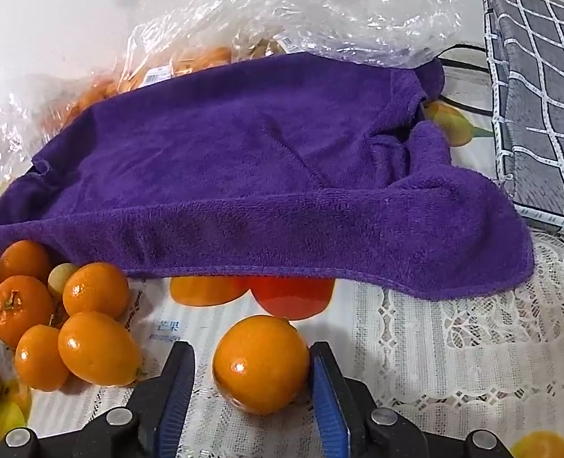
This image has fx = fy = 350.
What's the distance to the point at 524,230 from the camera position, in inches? 5.0 inches.
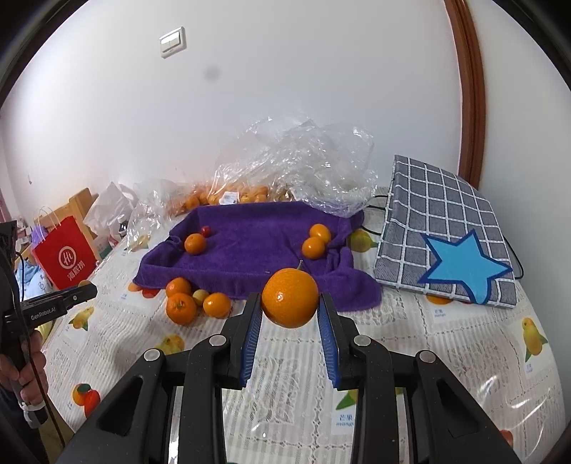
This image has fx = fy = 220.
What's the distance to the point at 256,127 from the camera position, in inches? 16.6 inches.
